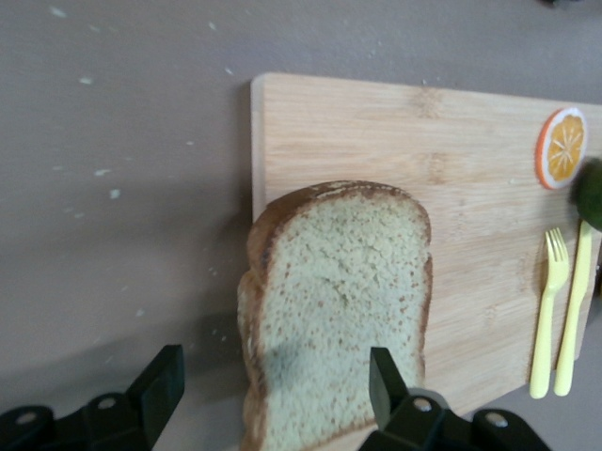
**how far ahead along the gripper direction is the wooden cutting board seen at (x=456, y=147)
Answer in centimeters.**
approximately 6.8 centimeters

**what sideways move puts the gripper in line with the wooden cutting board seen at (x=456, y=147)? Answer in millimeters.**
right 105 millimeters

